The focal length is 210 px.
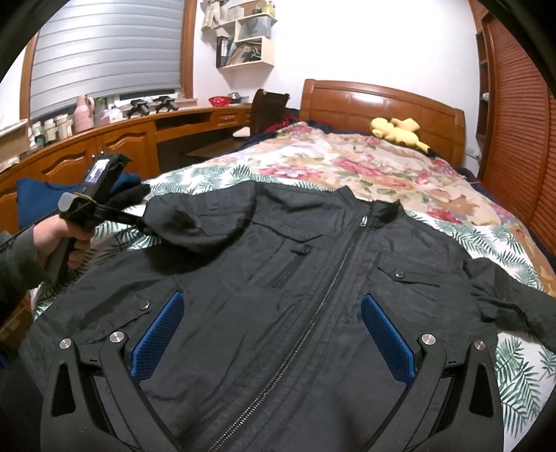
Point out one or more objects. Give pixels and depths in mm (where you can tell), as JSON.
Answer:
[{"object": "wooden headboard", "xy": [382, 100], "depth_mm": 1347}, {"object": "wooden desk", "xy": [121, 138], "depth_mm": 868}, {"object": "floral quilt", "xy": [347, 156], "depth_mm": 1024}, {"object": "large black zip-up jacket", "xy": [312, 295], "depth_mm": 256}, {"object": "palm-leaf sheet", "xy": [521, 368]}, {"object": "yellow plush toy", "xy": [399, 130], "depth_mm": 1253}]

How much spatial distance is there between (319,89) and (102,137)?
1712 mm

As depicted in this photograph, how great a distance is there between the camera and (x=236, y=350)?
0.583 feet

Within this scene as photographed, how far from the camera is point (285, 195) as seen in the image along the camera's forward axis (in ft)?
1.533

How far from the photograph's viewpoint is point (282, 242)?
359 mm

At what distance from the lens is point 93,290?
18.3 cm

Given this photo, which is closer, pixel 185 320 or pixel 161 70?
pixel 185 320

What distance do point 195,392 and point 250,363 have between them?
0.192 ft

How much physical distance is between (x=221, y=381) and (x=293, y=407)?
0.064 metres

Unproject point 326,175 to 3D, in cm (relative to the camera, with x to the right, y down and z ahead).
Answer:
(18.7, -18.9, 70.3)

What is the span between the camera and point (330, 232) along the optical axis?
38.0cm

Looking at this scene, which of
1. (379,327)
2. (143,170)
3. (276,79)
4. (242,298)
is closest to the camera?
(379,327)

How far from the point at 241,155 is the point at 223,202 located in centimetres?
64.4

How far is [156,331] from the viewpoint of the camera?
76mm

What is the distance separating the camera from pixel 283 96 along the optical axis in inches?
53.38

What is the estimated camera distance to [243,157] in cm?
92.1

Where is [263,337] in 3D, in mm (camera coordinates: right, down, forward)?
(-8, 107, 196)

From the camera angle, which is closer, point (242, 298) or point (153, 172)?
point (242, 298)
